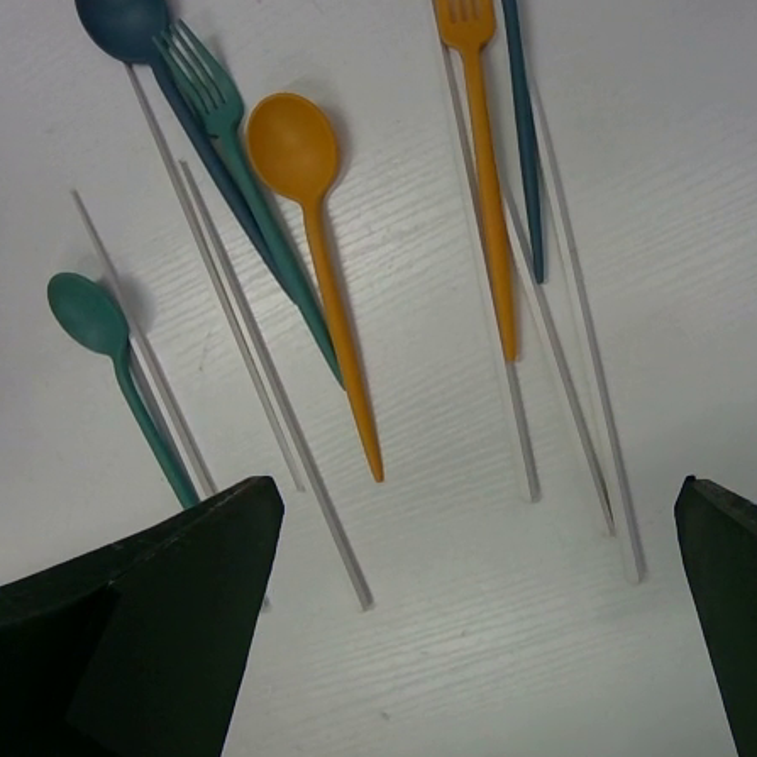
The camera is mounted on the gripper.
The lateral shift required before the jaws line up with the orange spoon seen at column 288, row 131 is 0.08m left.
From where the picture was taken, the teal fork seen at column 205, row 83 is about 0.31m away.
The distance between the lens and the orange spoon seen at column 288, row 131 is 0.29m.
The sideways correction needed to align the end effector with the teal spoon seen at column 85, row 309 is 0.19m left.
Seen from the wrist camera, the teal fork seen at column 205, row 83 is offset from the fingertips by 0.13m left.
